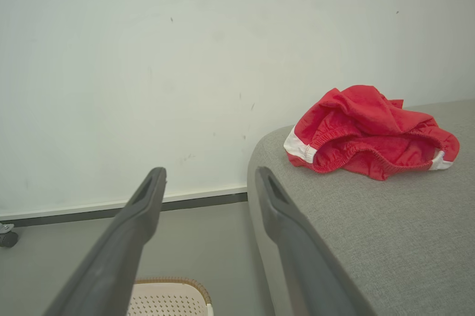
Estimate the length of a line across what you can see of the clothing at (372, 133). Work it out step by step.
True span ≈ 11.9 cm
Edge pixels: (368, 175), (378, 91)
Apparent span = √((378 − 368)² + (175 − 91)²) = 85 px
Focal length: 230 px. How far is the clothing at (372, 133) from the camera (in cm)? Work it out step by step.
Depth = focal length × true span ÷ apparent span = 230 × 11.9 ÷ 85 = 32.2 cm
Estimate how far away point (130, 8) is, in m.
0.53
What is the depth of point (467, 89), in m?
0.62
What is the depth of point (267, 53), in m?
0.58
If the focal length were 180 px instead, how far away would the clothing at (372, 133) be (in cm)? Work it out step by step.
Depth = focal length × true span ÷ apparent span = 180 × 11.9 ÷ 85 = 25.2 cm
